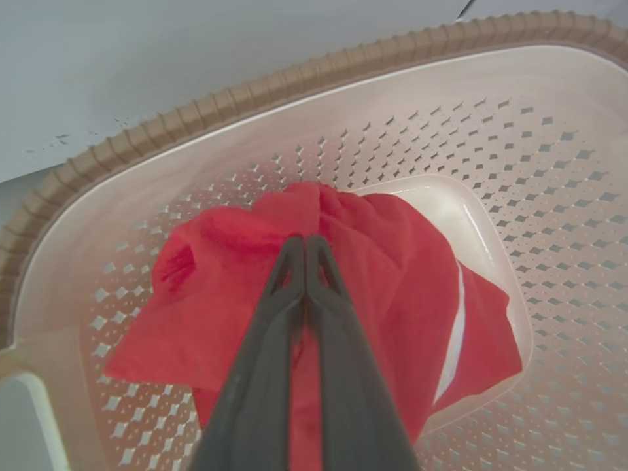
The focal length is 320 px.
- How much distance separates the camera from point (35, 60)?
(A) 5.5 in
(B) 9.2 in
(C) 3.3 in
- (A) 5.5 in
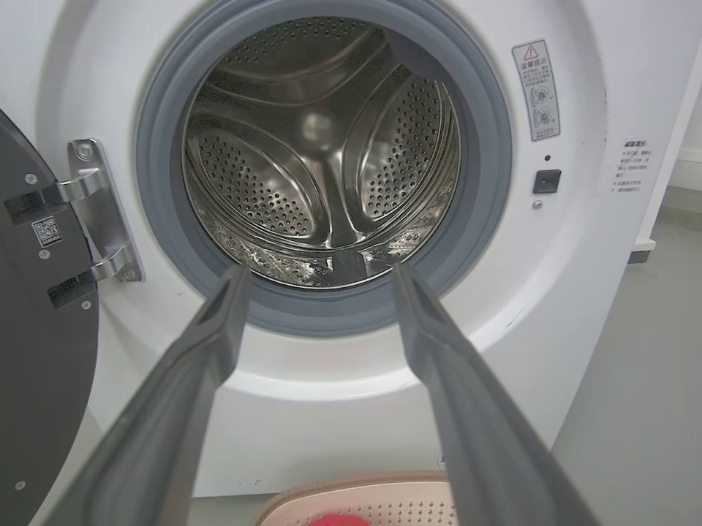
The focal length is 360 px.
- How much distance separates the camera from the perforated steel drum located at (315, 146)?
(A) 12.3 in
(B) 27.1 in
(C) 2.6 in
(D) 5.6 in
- (B) 27.1 in
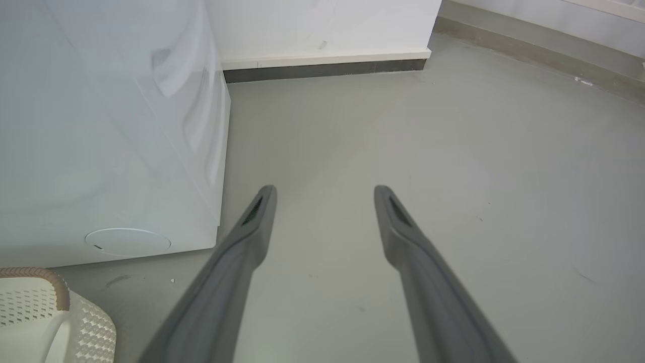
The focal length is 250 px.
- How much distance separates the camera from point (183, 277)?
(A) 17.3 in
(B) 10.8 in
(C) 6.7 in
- (A) 17.3 in
